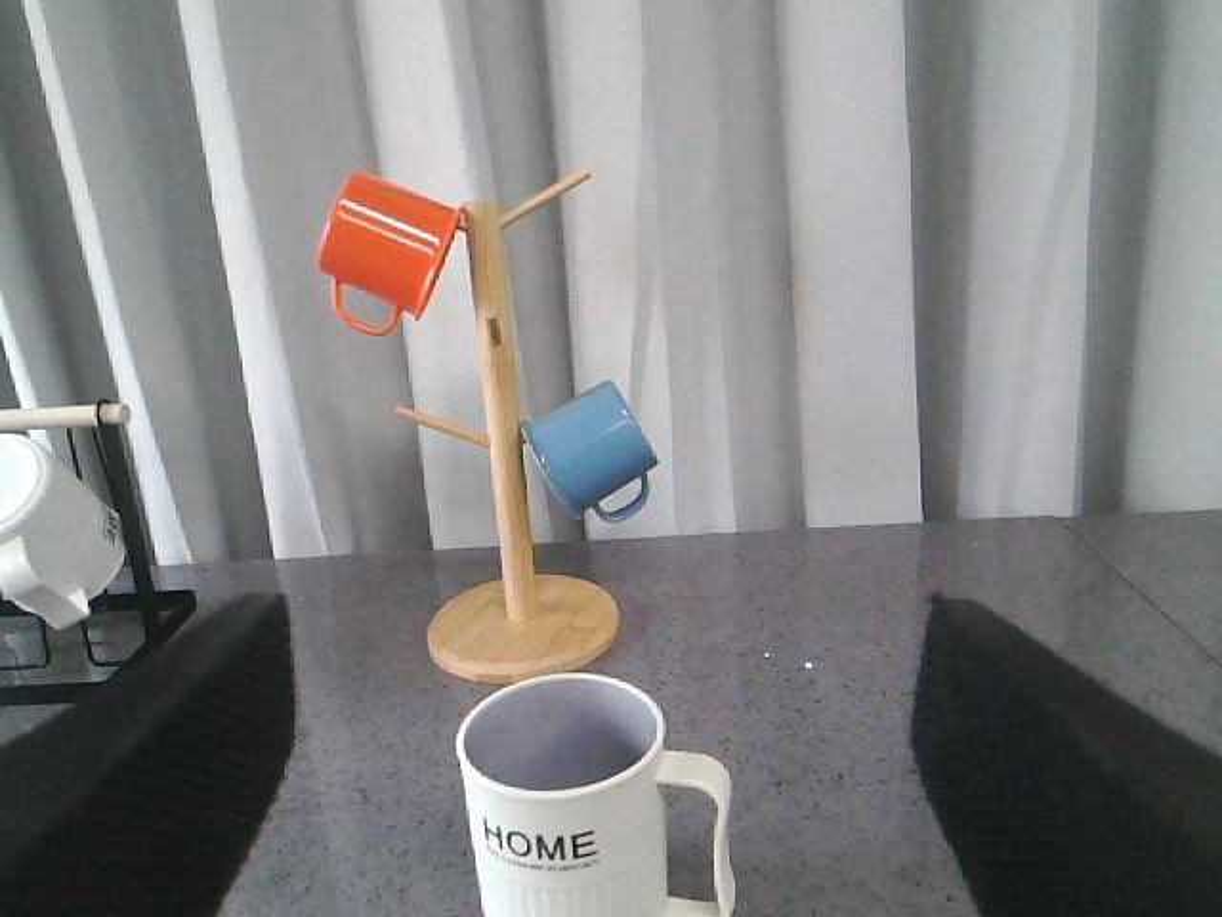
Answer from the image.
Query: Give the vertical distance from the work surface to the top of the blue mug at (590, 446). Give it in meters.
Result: 0.160
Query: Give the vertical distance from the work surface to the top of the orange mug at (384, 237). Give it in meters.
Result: 0.302
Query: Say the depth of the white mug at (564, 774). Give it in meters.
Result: 0.428
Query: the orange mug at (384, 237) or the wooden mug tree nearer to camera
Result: orange mug
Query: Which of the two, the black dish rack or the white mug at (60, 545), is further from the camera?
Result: black dish rack
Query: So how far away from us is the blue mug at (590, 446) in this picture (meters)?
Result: 0.604
